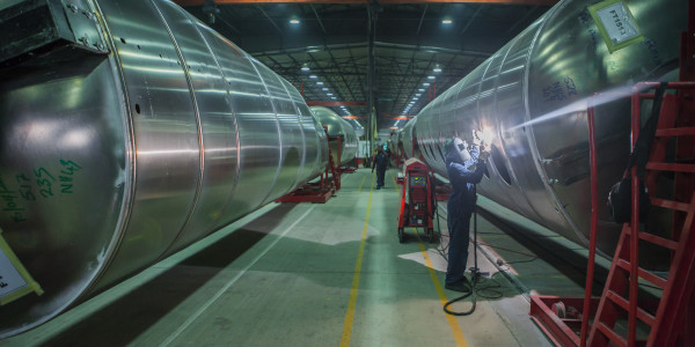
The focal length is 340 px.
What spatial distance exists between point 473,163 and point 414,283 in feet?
5.67

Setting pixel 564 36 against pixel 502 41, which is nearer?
pixel 564 36

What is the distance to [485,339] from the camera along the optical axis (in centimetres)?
322

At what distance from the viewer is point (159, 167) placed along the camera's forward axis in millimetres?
2264

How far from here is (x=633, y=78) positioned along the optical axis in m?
2.42

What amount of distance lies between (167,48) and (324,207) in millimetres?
7439

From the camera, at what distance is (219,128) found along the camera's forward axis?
3188 millimetres

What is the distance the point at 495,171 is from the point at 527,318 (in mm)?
1712

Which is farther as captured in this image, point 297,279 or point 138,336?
point 297,279

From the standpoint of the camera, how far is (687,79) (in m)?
2.13

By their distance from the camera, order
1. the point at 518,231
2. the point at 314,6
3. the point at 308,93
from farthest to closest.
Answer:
the point at 308,93
the point at 314,6
the point at 518,231

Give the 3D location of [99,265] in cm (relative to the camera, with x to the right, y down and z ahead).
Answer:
(-148, 55, 204)

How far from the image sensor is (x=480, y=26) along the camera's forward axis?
1627cm

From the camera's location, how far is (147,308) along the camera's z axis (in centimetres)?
388

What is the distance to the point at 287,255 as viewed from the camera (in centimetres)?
568

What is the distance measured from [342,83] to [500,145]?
29.0 meters

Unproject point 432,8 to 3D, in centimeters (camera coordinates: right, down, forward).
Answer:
(378, -733, 1520)

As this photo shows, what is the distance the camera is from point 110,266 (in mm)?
2102

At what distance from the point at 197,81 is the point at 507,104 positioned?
10.1ft

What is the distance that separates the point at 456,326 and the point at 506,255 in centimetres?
258

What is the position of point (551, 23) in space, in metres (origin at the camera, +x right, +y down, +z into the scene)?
(1.84, -1.35, 3.08)

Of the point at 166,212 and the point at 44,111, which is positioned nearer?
the point at 44,111

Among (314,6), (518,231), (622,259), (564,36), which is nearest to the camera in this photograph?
(622,259)
